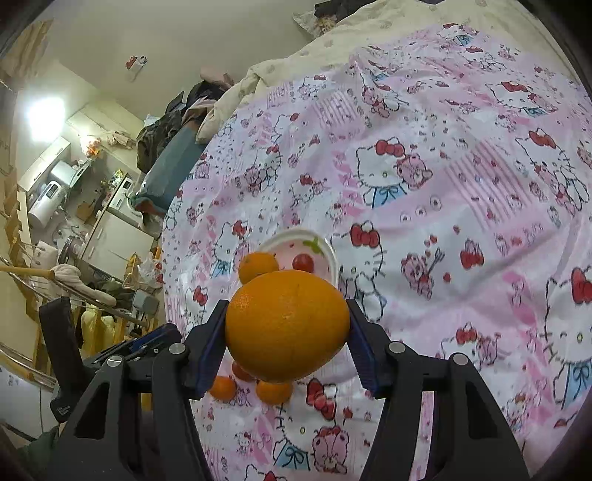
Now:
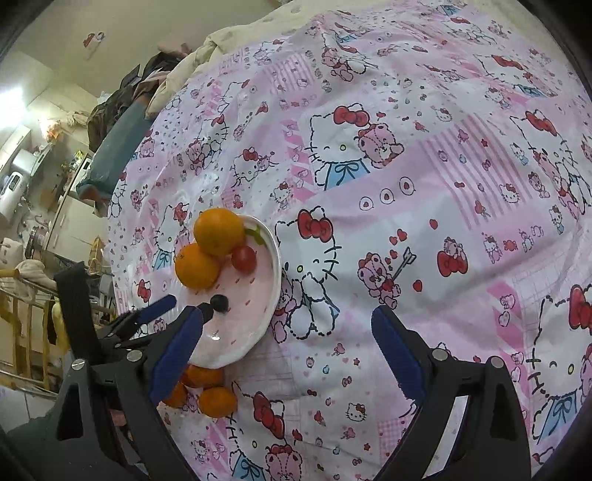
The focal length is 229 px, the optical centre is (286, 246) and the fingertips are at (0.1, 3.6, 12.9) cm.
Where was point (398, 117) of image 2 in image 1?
[427, 148]
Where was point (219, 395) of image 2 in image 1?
[272, 387]
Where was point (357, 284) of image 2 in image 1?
[401, 279]
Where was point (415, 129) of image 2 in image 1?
[440, 157]
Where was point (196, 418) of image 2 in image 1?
[244, 411]
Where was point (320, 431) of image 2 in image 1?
[370, 405]
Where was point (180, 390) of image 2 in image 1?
[230, 384]
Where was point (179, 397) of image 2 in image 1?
[229, 391]
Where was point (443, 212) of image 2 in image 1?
[464, 220]
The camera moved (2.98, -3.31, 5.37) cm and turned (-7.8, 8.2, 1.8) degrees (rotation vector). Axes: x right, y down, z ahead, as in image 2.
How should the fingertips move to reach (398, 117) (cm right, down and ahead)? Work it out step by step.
Match in image 1: (427, 148)
Lens distortion: too large to triangulate
Estimated depth ≈ 20.2 cm
Right of the camera ≈ 12.4 cm
Down from the camera ≈ -14.4 cm
Offset = (right, down, depth) - fingertips = (12.4, -14.4, 20.2) - (0.1, 3.6, 12.9) = (12.3, -18.0, 7.3) cm
Would the fingertips close on that exact spot? no
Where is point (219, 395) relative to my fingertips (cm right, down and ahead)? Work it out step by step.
Match in image 1: (272, 387)
Lens distortion: too large to triangulate
Estimated depth ≈ 20.7 cm
Right of the camera ≈ -7.5 cm
Down from the camera ≈ 16.6 cm
Offset = (right, down, depth) - fingertips = (-7.5, 16.6, 20.7) - (0.1, 3.6, 12.9) = (-7.6, 13.0, 7.8) cm
Would the fingertips close on that exact spot? no
